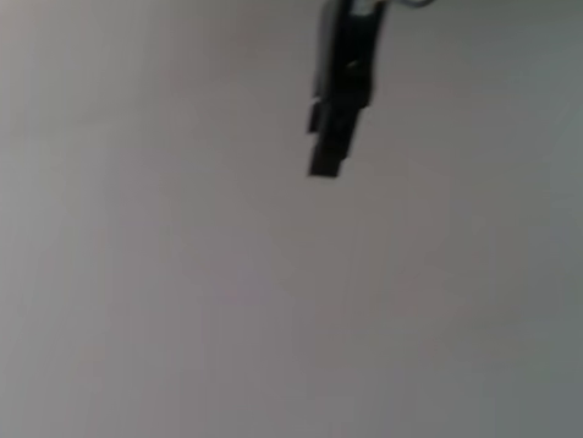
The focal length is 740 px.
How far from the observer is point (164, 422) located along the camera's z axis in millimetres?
536

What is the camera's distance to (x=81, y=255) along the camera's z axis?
63.2 centimetres

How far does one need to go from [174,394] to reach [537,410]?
0.822ft

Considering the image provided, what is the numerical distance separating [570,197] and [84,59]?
0.477 m

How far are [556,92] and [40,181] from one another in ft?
1.476

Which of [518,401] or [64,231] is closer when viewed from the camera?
[518,401]

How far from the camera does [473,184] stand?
548 millimetres

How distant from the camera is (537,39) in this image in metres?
0.588

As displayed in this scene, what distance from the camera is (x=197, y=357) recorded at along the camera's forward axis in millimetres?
552

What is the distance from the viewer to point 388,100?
0.606 meters

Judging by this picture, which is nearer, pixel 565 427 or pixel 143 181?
pixel 565 427

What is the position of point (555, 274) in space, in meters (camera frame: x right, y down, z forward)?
(0.177, 0.037, 0.498)

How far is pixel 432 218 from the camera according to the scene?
21.48 inches

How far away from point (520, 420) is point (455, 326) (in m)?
0.072

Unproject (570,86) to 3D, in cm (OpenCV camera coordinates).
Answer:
(21.0, -10.0, 56.1)

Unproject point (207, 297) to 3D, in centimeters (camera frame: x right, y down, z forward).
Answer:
(-6.5, 6.1, 57.4)

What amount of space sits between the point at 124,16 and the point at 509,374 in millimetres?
510

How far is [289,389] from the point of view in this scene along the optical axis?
0.518m

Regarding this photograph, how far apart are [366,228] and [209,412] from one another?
17.5 cm

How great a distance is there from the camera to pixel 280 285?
559mm
